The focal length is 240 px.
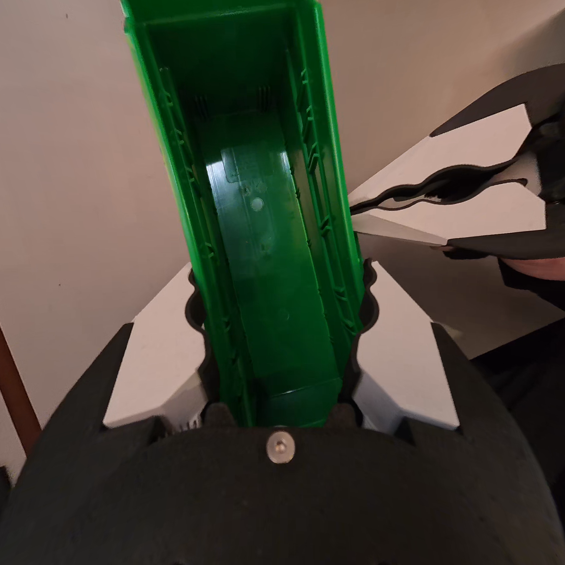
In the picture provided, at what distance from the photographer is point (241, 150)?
20.2cm

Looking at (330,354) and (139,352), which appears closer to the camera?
(139,352)

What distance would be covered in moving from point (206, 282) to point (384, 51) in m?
0.337

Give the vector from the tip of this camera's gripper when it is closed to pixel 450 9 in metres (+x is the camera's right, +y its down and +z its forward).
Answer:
(0.197, -0.304, 0.126)

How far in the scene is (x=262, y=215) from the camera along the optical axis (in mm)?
202

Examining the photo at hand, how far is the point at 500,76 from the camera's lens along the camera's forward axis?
0.285 meters

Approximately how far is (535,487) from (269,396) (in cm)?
17.7

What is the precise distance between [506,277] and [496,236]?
128 mm

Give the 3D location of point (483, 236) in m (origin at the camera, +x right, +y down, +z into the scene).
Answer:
(0.102, -0.023, 0.121)

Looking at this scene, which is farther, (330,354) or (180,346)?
(330,354)

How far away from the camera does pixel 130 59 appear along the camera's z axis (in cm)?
23.8

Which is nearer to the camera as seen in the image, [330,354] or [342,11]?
[330,354]

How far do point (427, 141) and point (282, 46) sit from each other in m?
0.122

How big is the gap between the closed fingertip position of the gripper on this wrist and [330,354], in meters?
0.104

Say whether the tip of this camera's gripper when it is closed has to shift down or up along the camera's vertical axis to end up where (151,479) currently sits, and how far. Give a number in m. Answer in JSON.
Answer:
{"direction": "down", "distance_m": 0.053}

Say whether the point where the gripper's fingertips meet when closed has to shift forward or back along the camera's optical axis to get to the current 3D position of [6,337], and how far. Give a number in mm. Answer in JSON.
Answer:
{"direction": "forward", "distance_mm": 70}

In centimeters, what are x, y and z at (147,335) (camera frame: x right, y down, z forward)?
(-4.6, 1.8, 8.0)

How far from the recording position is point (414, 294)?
0.269 metres

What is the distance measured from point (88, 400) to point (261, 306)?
0.145 m

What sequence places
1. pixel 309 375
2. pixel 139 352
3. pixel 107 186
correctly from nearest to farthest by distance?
pixel 139 352, pixel 309 375, pixel 107 186

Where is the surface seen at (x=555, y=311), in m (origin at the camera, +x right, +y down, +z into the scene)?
(0.331, 0.036, 0.288)

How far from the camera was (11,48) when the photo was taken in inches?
8.85

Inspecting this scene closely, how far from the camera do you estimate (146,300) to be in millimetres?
236

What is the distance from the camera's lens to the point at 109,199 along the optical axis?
0.767 ft

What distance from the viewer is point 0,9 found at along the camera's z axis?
0.736ft

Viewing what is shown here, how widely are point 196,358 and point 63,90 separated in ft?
1.054

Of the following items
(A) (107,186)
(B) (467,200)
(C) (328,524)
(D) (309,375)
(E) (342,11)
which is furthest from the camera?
(E) (342,11)
